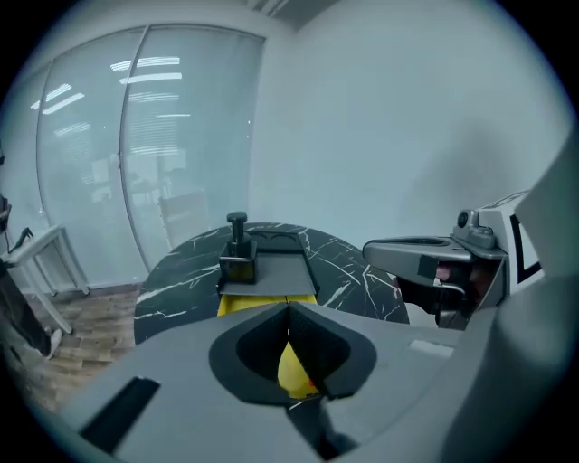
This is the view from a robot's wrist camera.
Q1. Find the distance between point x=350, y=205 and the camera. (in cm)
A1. 64.7 cm

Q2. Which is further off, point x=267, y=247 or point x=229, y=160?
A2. Point x=229, y=160

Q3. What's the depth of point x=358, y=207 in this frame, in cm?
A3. 61.3 cm

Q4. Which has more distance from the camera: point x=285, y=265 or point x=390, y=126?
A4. Point x=390, y=126

